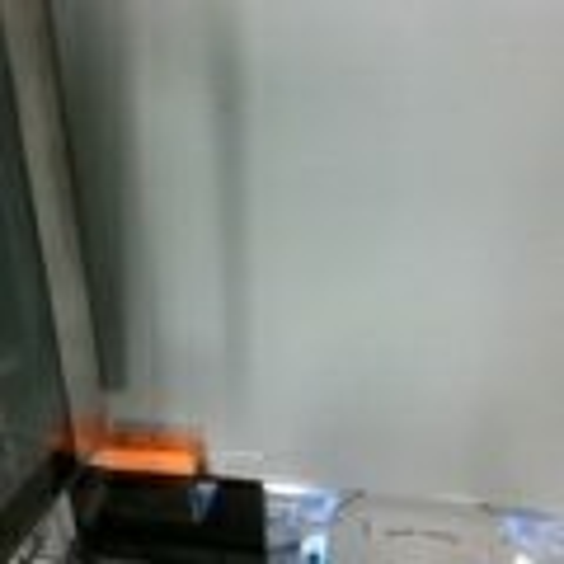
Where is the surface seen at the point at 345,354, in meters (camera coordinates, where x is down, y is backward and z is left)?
(0.027, -0.379, -0.022)

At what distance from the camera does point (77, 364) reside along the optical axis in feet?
1.230

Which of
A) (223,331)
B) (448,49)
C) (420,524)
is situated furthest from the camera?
(420,524)

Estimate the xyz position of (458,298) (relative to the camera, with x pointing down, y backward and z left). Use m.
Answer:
(-0.003, -0.351, -0.076)

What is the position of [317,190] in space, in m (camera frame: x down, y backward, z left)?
(-0.054, -0.338, -0.006)

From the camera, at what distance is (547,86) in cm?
29.9

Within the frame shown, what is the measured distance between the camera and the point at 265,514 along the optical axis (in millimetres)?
597

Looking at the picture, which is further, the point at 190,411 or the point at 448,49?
the point at 190,411

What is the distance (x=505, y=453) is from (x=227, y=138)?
8.77 inches

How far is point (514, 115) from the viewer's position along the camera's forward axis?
1.005 ft

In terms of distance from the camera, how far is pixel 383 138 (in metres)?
0.322

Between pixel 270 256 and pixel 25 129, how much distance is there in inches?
4.90

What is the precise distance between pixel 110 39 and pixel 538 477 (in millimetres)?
311

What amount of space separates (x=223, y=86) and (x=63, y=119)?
7.8 centimetres

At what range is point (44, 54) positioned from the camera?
316mm

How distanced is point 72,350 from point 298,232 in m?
0.132

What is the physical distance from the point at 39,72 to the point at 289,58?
0.356 feet

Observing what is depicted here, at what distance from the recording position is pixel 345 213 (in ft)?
1.120

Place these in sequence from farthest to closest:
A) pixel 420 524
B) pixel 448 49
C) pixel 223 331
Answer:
pixel 420 524
pixel 223 331
pixel 448 49

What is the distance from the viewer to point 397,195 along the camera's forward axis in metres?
0.332

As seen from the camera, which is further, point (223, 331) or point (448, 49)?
point (223, 331)

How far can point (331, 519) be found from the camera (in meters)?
0.571
